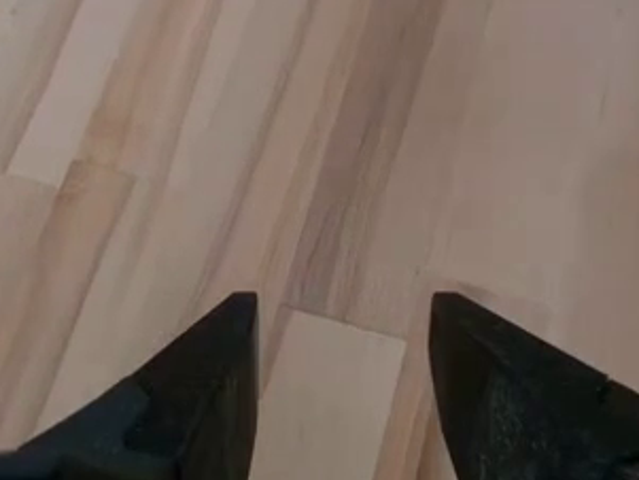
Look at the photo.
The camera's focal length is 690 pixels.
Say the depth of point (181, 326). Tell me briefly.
Roughly 0.244 meters.

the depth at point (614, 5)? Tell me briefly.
Depth: 0.281 meters.

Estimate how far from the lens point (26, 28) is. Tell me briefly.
Estimated at 0.275 meters.

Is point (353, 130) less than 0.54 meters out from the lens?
Yes

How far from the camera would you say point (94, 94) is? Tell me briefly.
Somewhere near 0.268 meters.

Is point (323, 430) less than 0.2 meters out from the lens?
No

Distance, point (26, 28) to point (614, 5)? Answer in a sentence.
I'd say 0.242 meters.

